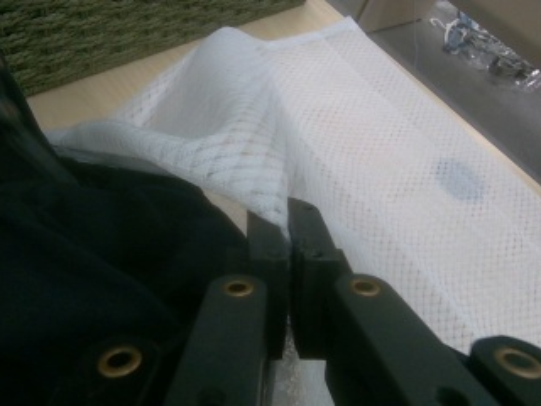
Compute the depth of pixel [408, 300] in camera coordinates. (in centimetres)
26.8 cm

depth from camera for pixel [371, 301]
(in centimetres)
6.6 cm

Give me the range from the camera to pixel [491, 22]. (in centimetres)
134.9 cm

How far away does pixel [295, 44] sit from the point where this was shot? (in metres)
0.386 m

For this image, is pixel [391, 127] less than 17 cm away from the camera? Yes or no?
no

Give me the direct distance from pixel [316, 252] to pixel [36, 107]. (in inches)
10.4 in

